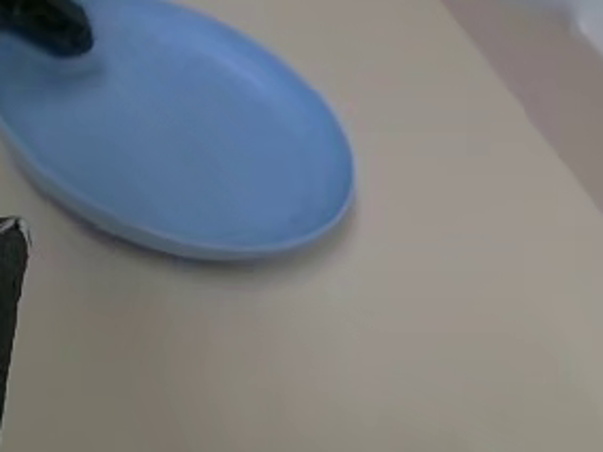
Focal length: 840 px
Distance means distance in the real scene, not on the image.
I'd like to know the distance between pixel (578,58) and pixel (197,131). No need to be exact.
Around 476 millimeters

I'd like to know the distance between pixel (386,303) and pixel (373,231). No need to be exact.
Around 53 millimeters

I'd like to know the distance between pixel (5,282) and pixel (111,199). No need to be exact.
Around 284 millimeters

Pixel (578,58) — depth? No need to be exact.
Around 789 millimeters

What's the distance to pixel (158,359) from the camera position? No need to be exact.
Around 322 millimeters

